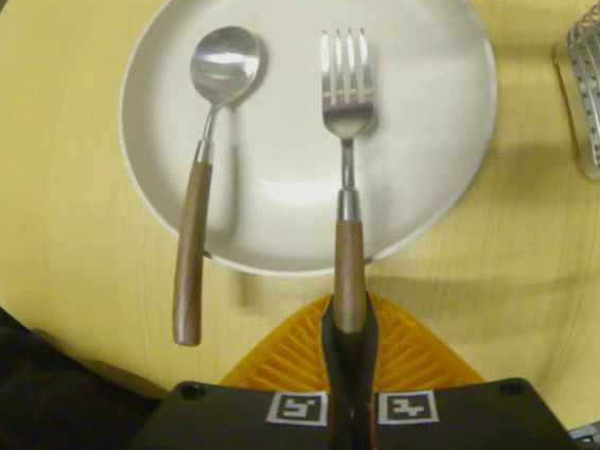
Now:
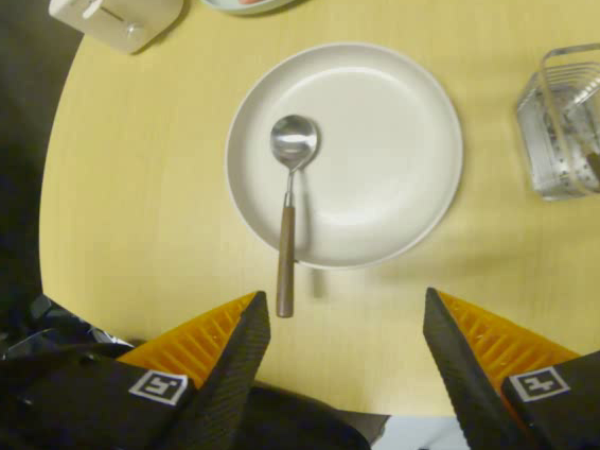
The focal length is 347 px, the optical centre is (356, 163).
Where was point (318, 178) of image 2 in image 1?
[258, 122]
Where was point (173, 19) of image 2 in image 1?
out of view
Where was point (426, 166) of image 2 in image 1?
[430, 111]
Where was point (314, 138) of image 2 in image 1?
[256, 60]
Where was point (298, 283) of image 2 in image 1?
[211, 288]
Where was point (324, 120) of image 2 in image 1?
[276, 35]
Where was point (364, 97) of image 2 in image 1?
[339, 8]
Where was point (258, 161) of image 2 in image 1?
[169, 92]
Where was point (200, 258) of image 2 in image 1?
[91, 237]
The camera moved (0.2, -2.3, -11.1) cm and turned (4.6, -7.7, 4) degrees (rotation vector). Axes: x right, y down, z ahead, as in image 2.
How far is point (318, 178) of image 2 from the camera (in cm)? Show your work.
In image 1: (258, 122)
Lens distortion: too large to triangulate
Estimated depth ≈ 30.3 cm
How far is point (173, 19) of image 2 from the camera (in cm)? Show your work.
In image 1: out of view, so can't triangulate
Estimated depth ≈ 39.2 cm
